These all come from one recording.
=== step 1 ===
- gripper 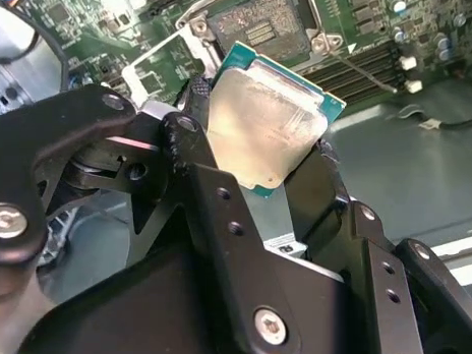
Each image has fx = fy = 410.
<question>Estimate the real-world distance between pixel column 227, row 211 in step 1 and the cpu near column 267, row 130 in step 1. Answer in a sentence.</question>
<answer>The 3D distance between pixel column 227, row 211 in step 1 and the cpu near column 267, row 130 in step 1 comes to 6.6 cm.</answer>
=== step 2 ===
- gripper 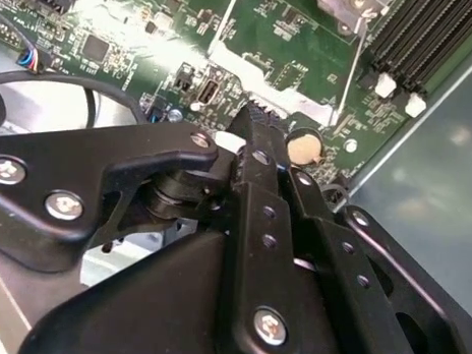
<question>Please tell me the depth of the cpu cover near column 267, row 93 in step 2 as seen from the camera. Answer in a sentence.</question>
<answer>The camera is separated from the cpu cover near column 267, row 93 in step 2 by 21.3 cm.</answer>
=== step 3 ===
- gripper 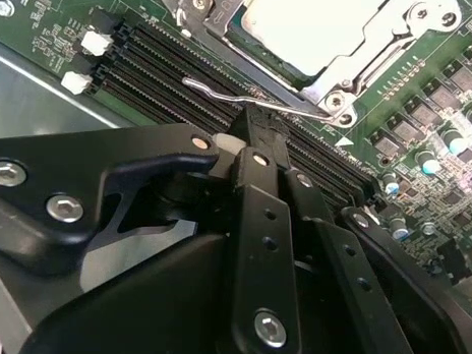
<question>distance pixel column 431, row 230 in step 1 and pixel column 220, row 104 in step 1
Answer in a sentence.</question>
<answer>Pixel column 431, row 230 in step 1 and pixel column 220, row 104 in step 1 sit about 14.6 cm from each other.</answer>
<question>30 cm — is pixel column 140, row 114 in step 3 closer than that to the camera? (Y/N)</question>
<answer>Y</answer>
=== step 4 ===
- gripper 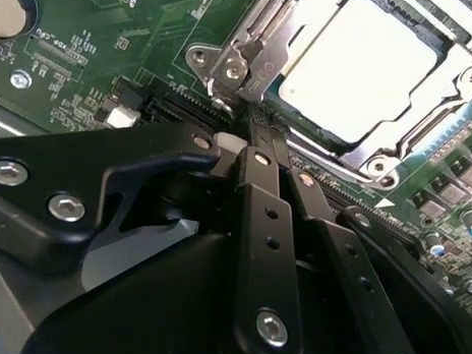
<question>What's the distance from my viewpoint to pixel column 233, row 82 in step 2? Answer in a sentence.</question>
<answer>The depth of pixel column 233, row 82 in step 2 is 20.9 cm.</answer>
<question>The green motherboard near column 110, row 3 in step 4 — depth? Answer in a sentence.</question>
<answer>In camera coordinates, the green motherboard near column 110, row 3 in step 4 has a depth of 13.4 cm.</answer>
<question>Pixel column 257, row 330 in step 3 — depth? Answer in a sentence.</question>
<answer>The estimated depth of pixel column 257, row 330 in step 3 from the camera is 6.3 cm.</answer>
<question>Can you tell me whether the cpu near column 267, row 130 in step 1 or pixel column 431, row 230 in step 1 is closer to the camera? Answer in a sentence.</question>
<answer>Comparing the cpu near column 267, row 130 in step 1 with pixel column 431, row 230 in step 1, the nearer to the camera is the cpu near column 267, row 130 in step 1.</answer>
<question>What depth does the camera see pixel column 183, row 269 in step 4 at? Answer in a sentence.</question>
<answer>Pixel column 183, row 269 in step 4 sits 7.6 cm from the camera.</answer>
